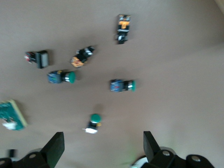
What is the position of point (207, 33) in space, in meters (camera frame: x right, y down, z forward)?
(0.276, -0.148, 0.391)

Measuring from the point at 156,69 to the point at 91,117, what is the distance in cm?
28.9

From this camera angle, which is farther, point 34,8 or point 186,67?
point 186,67

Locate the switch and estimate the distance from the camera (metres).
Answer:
(12, 119), 0.488 metres

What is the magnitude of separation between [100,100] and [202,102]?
0.377 meters

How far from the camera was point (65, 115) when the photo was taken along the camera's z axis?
1.716 ft

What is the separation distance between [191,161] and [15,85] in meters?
0.544

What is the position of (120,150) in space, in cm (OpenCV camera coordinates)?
(3.5, 30.2, 61.2)

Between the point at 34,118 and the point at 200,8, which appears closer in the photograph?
the point at 200,8

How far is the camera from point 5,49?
0.412m

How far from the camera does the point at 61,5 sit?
1.183 ft

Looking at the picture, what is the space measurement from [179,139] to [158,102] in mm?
223

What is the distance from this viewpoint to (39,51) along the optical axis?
398mm

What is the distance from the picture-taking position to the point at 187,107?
0.505m

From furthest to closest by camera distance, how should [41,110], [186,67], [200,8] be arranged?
[41,110]
[186,67]
[200,8]

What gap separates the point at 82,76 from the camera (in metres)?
0.452

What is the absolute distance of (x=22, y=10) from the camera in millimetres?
367

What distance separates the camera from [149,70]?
441 millimetres
